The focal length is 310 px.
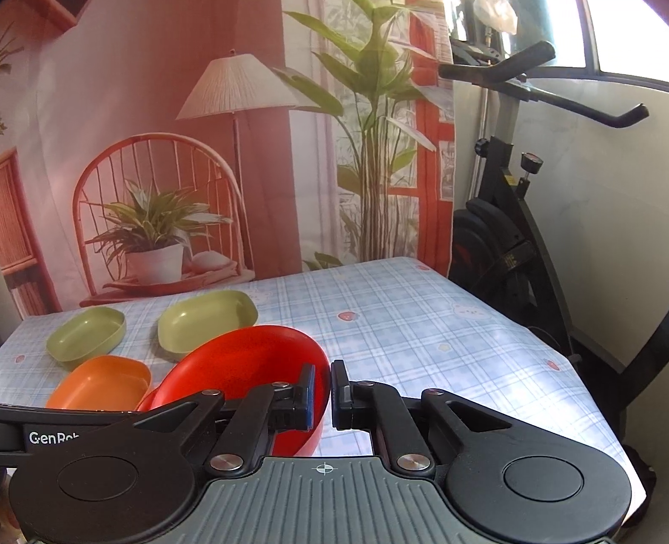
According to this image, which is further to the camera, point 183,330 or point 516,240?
point 516,240

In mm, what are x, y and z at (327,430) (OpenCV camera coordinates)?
(-6, 153, 283)

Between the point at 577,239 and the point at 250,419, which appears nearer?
the point at 250,419

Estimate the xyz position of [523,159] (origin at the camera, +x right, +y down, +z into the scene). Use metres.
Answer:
(0.430, -0.262, 0.598)

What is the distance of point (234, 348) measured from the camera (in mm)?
190

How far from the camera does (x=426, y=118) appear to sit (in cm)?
65.4

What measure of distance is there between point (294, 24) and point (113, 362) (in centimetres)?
68.2

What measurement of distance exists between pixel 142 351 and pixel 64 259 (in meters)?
0.436

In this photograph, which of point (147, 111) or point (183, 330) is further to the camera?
point (147, 111)

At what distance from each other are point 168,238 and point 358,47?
582 mm

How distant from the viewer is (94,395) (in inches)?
11.84

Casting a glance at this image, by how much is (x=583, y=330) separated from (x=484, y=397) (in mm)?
726

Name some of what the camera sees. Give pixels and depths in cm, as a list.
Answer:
- checked tablecloth (421, 329): 42.5 cm
- exercise bike (514, 236): 67.7 cm
- printed backdrop (166, 167): 56.4 cm

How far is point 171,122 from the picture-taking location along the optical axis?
0.528 metres

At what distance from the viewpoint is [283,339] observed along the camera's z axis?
0.184 m

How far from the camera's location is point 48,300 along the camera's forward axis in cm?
57.7

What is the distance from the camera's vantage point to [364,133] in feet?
2.099

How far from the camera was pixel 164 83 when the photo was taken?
1.599ft
